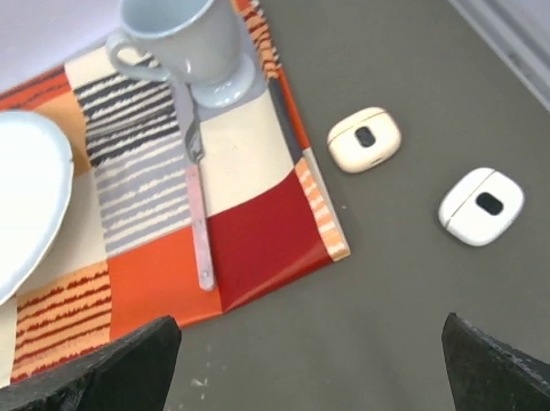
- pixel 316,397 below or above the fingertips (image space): below
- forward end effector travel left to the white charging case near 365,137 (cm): 21.0
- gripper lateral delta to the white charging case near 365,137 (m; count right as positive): 0.038
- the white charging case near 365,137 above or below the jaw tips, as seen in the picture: above
